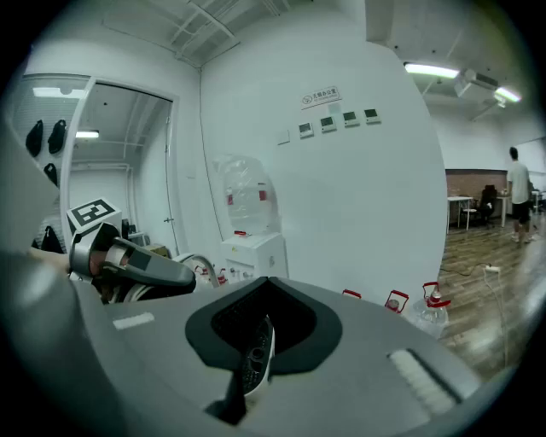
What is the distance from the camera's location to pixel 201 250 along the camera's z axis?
1210 millimetres

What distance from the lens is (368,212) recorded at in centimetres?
58.4

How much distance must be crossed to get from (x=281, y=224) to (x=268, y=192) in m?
0.222

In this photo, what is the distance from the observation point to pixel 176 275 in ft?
0.385

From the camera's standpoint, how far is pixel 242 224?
2.204ft

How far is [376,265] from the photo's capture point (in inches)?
23.15

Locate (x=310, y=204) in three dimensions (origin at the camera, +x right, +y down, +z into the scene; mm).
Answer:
(212, -74, 727)

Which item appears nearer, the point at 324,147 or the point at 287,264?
the point at 324,147

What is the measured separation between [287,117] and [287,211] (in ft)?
1.974

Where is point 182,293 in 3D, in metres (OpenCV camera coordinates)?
(-0.109, 0.092, 0.123)

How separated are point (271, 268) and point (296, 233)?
262 mm

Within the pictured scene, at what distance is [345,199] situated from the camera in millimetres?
630

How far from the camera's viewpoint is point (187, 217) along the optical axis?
1.100 meters

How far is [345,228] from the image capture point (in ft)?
2.142

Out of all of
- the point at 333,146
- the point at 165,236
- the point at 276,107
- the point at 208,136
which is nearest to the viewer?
the point at 333,146

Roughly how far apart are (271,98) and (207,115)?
753mm

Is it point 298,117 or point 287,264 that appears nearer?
point 298,117

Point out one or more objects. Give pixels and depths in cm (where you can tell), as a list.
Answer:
- water dispenser [253, 253]
- white wall [357, 206]: 60.6 cm
